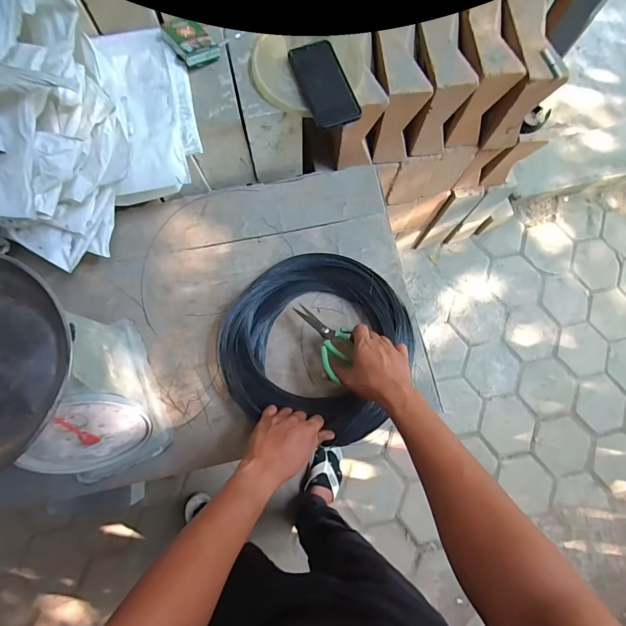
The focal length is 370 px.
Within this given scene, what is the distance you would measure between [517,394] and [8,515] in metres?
1.792

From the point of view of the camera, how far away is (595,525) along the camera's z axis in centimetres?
132.4

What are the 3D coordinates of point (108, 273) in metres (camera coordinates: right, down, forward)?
(-0.390, -0.076, 0.709)

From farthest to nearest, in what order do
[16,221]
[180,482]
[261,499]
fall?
1. [180,482]
2. [16,221]
3. [261,499]

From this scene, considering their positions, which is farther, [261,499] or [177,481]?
[177,481]

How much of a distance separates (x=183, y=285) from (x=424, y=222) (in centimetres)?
84.2

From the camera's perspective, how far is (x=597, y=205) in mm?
1600

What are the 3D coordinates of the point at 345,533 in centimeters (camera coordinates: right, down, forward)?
(7.2, 48.2, 81.3)

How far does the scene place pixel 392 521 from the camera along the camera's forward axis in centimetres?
125.6

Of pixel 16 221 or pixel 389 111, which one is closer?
pixel 16 221

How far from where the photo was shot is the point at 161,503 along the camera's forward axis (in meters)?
1.265

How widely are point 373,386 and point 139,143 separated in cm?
53.1

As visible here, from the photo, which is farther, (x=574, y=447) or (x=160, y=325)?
(x=574, y=447)

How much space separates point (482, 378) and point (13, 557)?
1719mm

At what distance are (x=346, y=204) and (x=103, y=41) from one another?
0.511 metres

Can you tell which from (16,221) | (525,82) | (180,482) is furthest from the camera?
(180,482)

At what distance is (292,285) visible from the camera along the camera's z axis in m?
0.687

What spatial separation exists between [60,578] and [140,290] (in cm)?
115.8

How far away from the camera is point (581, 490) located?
52.93 inches

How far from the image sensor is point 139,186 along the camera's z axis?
0.625 m

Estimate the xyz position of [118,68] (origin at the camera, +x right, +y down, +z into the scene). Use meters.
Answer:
(-0.329, -0.414, 0.629)

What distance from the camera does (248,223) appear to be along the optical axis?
0.732 m

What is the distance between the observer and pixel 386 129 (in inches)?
29.16
